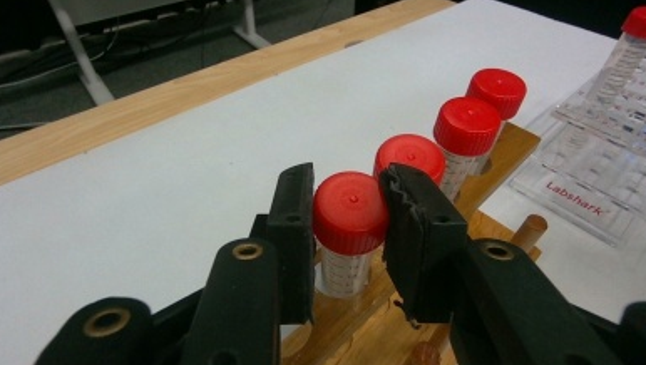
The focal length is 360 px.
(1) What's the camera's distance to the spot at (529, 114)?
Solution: 35.8 centimetres
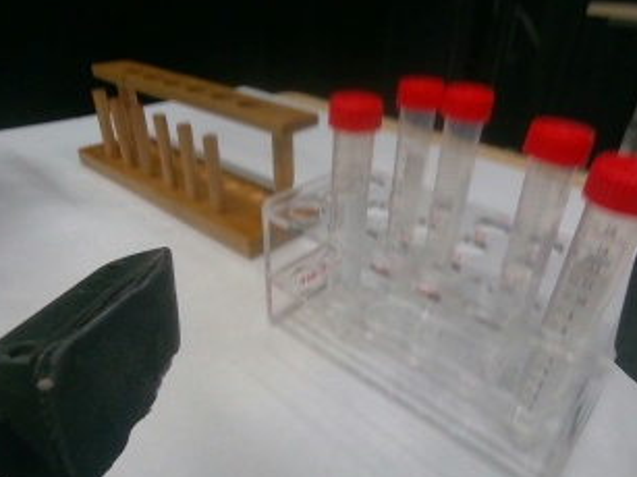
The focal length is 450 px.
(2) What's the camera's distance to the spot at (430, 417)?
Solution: 19.7 centimetres
